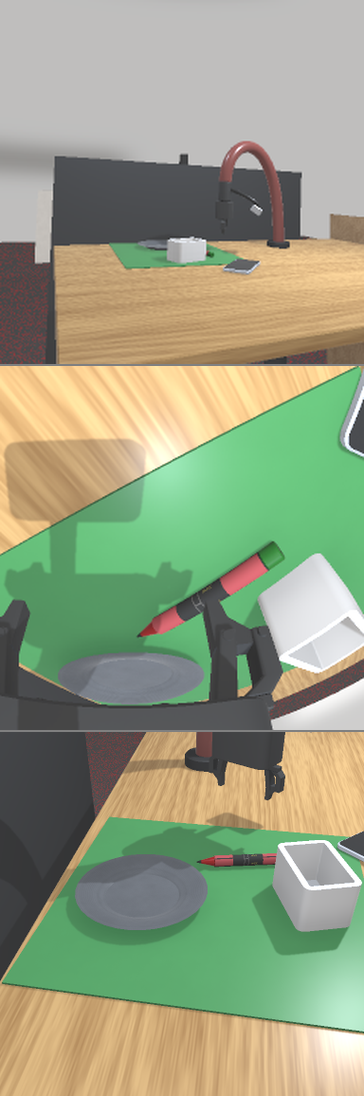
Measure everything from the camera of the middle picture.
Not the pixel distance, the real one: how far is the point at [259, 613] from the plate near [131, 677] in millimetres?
174 mm.
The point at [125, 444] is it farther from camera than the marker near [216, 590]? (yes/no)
No.
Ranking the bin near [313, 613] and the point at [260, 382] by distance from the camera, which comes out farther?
The bin near [313, 613].
